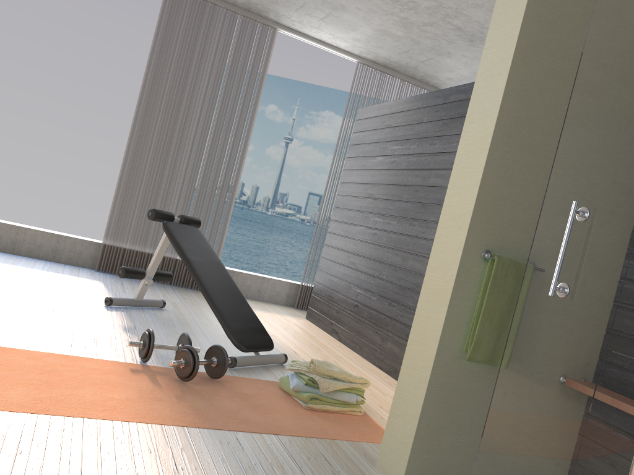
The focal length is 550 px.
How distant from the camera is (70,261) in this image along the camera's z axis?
16.6 feet

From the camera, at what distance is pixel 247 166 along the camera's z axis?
35429 millimetres

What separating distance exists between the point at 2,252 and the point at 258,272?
100 ft

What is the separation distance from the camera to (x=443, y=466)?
7.22 feet

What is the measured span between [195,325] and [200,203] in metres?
1.74

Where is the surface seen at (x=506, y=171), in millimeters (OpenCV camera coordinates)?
(743, -259, 2156)

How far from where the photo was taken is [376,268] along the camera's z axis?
4.41 meters

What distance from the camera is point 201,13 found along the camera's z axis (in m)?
5.19

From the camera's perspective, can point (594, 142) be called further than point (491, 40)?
No

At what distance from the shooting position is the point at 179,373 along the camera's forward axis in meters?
2.67

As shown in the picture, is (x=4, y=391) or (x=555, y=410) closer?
(x=555, y=410)

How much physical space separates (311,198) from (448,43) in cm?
3011

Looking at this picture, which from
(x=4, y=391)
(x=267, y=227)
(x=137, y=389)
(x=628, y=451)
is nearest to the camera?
(x=628, y=451)

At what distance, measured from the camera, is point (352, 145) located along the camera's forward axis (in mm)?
5362

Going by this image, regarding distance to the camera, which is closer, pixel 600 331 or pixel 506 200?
pixel 600 331

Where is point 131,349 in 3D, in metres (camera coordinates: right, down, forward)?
(-1.01, 0.61, 2.99)

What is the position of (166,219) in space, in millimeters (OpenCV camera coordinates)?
(-1042, -122, 3809)

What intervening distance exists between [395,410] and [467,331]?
452 mm

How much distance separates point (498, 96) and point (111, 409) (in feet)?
6.37

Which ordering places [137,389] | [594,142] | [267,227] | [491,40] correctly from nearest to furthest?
[594,142] → [491,40] → [137,389] → [267,227]

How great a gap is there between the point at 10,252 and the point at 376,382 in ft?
11.3

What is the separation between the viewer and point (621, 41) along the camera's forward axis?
1696 millimetres

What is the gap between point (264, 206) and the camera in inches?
1389
